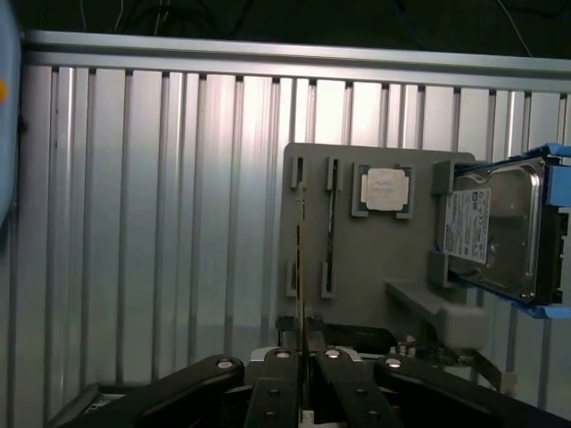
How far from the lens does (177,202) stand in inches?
15.06

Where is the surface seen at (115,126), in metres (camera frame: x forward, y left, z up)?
(0.380, 0.184, 0.101)

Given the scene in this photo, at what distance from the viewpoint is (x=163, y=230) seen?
38.3cm

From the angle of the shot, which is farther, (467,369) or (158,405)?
(467,369)

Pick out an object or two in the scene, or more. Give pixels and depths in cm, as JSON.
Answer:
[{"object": "hard drive", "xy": [495, 227], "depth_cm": 27.1}]

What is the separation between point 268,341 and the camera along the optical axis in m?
0.386

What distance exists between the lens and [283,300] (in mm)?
374

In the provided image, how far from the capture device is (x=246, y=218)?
0.384m

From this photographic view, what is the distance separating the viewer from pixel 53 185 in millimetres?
381

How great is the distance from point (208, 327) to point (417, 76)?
14.18 inches

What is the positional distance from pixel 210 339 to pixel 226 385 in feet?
1.021

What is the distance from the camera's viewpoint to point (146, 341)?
385mm

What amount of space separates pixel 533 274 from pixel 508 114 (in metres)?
0.233

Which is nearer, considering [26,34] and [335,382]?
[335,382]

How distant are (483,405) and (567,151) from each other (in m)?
0.213

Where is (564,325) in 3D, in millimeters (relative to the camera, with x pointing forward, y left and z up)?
(393, -317, -122)

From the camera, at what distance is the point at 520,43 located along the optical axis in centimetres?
122.2

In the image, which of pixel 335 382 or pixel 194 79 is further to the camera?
pixel 194 79
